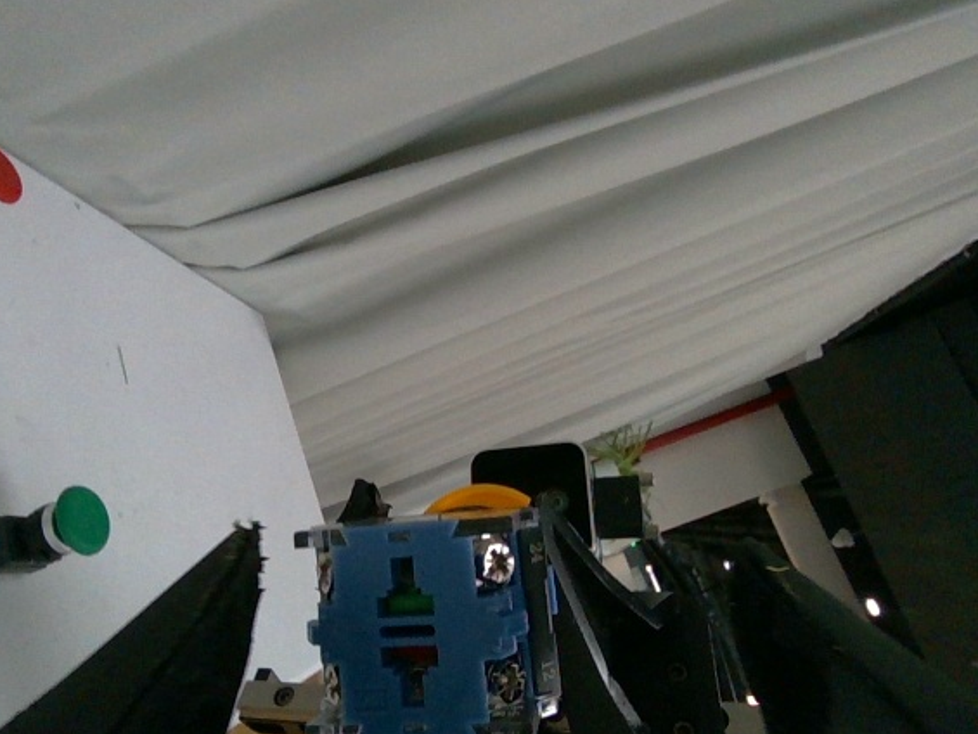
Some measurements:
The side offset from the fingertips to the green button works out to 8 inches to the left.
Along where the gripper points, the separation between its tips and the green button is 8 inches.
